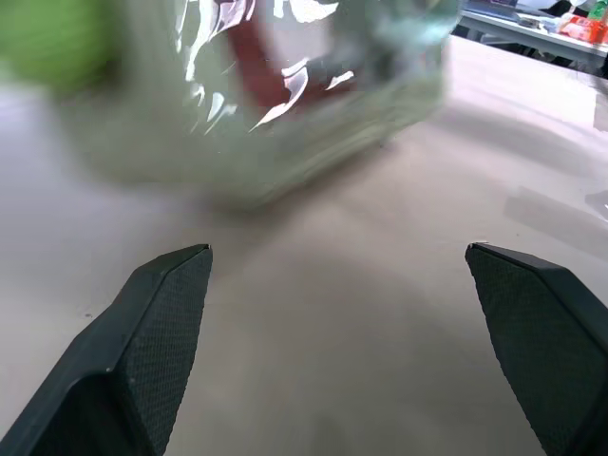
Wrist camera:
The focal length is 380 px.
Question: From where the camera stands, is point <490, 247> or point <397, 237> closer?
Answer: point <490, 247>

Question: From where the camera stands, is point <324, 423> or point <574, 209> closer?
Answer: point <324, 423>

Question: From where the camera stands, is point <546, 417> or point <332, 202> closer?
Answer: point <546, 417>

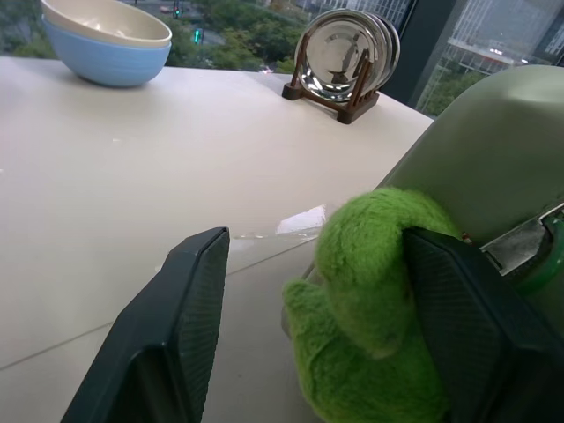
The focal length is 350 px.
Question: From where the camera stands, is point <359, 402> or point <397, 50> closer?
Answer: point <359, 402>

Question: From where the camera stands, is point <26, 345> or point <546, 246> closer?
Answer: point <546, 246>

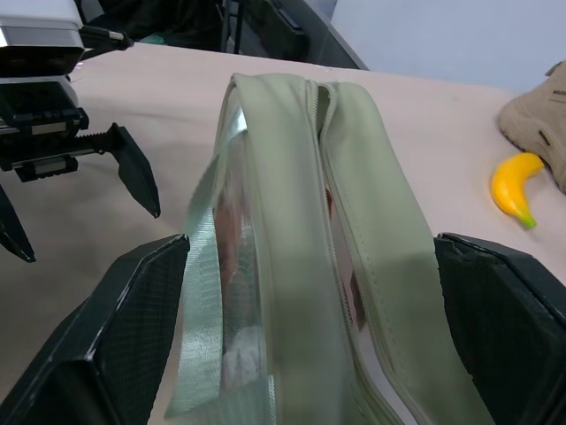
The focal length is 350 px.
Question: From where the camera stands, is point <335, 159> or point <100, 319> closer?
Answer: point <100, 319>

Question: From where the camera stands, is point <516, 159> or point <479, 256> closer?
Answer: point <479, 256>

